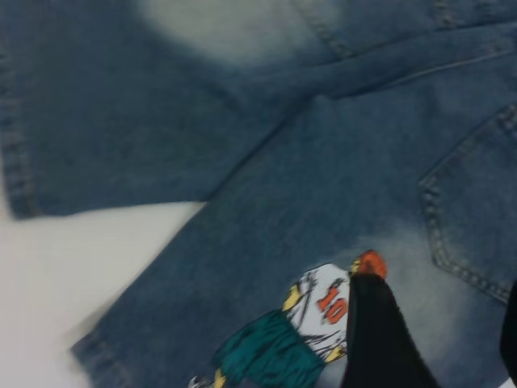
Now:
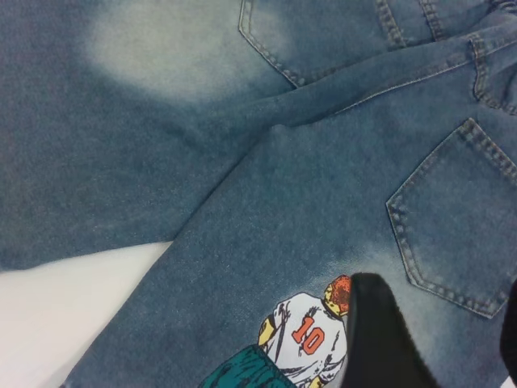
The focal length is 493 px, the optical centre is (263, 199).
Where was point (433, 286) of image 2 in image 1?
[458, 268]
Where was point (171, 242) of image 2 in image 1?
[206, 203]
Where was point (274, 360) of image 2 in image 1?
[297, 326]
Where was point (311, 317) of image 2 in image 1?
[336, 288]
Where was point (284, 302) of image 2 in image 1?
[311, 271]
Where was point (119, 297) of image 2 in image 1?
[153, 249]
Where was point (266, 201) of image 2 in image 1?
[303, 170]
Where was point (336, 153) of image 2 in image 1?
[375, 129]
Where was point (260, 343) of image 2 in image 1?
[285, 308]
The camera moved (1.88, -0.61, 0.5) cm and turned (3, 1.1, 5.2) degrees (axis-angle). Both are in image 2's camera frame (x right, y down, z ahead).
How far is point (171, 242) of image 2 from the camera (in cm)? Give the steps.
Match in image 1: (206, 203)
Lens distortion: small
With the camera's turn undone = (206, 203) rotated by (-3, -1.1, -5.2) degrees = (198, 234)
Shift in x = 198 - 171 = 27 px
Pixels from centre = 198 - 263 = -65 px
Depth = (focal length × move right - pixels from centre × move ahead) / shift = (493 × 1.88 - (-65) × 0.5) / 27 = (926.84 - (-32.5)) / 27 = 959.34 / 27 = 35.5 cm
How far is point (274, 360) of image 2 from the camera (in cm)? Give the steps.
Match in image 1: (297, 326)
Lens distortion: small
With the camera's turn undone = (297, 326) rotated by (-3, -1.1, -5.2) degrees = (301, 350)
Shift in x = 301 - 274 = 27 px
Pixels from centre = 301 - 263 = 38 px
Depth = (focal length × move right - pixels from centre × move ahead) / shift = (493 × 1.88 - 38 × 0.5) / 27 = (926.84 - 19) / 27 = 907.84 / 27 = 33.6 cm
